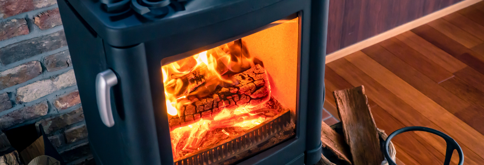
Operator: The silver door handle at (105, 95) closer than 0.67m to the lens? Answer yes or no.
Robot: No.
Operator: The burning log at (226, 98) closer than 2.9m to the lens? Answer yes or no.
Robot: Yes.
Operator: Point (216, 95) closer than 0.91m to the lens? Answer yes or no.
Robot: No.
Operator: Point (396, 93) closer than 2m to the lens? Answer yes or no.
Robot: No.
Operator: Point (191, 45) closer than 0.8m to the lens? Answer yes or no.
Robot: No.
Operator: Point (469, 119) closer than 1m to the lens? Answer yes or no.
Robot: No.
